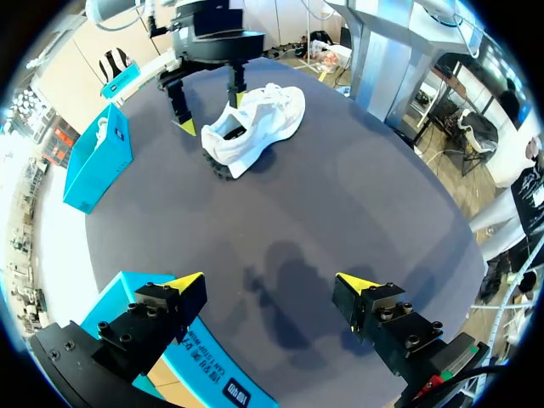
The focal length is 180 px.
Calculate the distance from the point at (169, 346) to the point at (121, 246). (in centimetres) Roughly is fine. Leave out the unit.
33
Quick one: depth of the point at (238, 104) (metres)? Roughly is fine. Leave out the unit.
0.26
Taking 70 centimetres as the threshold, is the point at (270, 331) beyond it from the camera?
No
